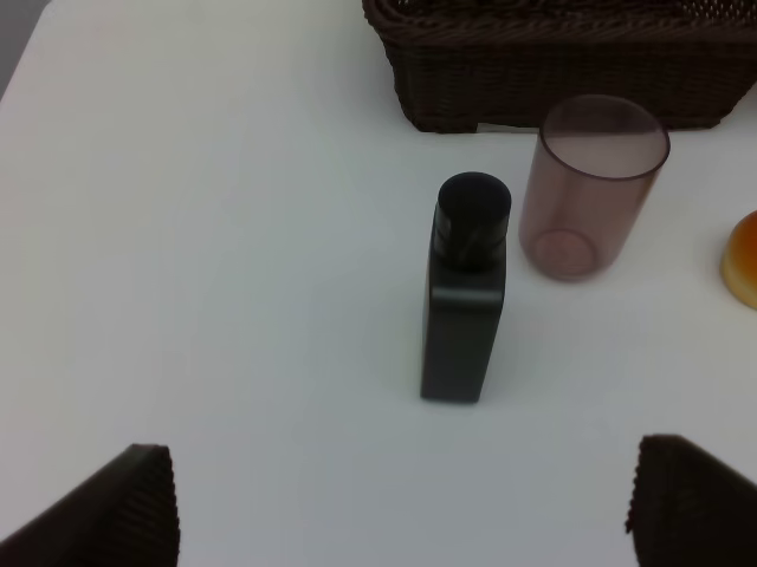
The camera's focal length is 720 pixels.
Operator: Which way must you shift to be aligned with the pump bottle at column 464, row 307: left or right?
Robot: Looks like right.
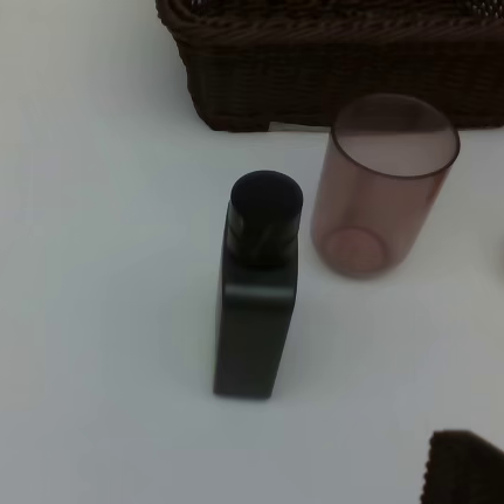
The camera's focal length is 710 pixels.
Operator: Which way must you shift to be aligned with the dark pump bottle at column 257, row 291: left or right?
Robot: Looks like right.
